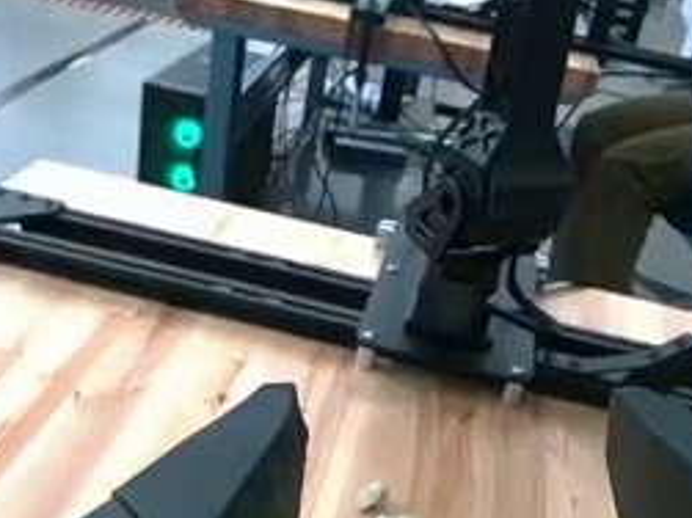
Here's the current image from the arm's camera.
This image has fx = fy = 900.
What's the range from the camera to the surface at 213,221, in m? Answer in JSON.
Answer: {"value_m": 0.777}
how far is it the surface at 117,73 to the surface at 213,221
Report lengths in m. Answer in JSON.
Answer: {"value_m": 3.166}
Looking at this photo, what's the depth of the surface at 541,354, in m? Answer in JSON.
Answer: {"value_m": 0.646}
